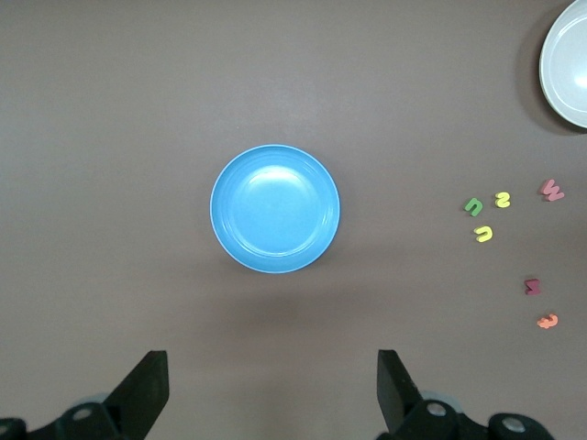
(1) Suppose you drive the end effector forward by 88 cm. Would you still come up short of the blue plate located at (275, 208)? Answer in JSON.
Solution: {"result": false}
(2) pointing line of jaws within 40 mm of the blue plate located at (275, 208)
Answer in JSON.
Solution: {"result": false}
